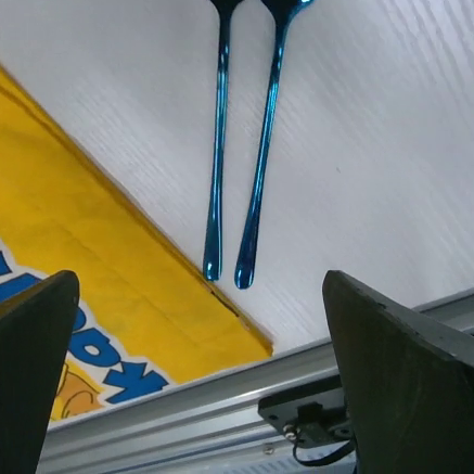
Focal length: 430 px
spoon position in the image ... (219, 149)
